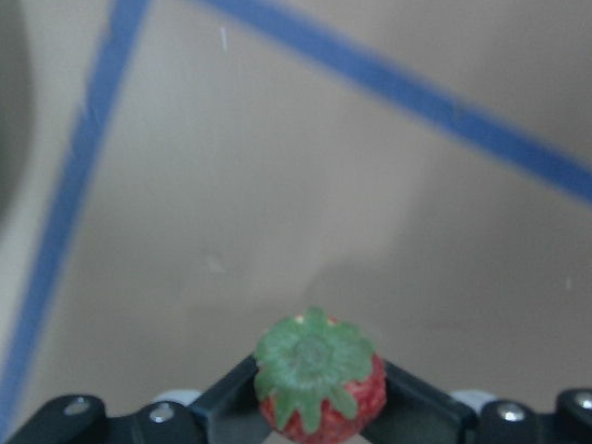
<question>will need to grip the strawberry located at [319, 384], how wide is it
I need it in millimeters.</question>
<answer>32</answer>
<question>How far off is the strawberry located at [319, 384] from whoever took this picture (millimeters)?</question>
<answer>118</answer>
